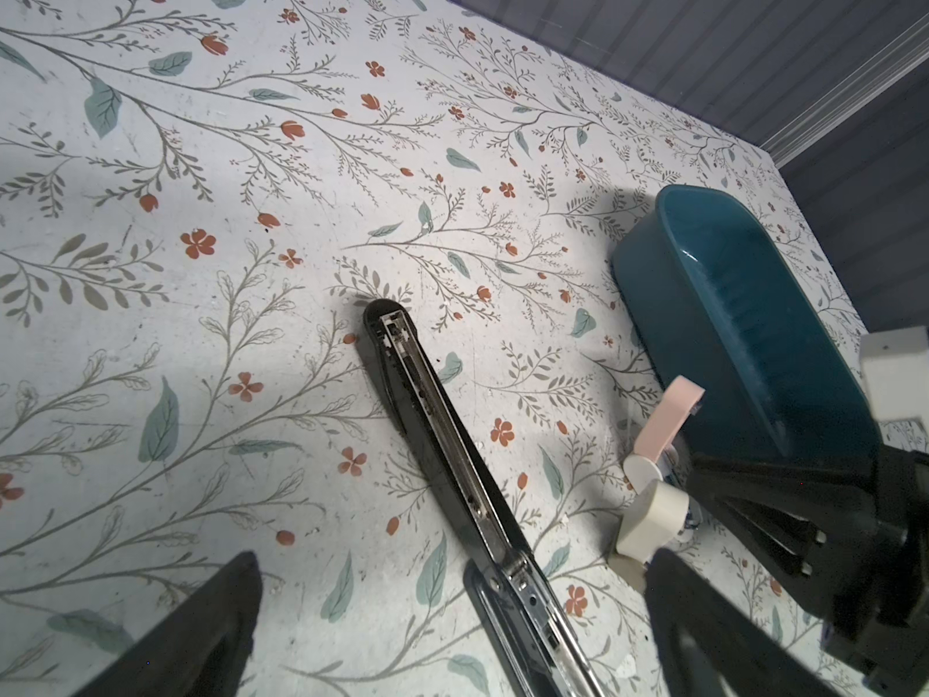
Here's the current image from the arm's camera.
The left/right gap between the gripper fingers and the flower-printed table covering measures 15.0 centimeters left.
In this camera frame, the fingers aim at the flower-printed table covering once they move up.
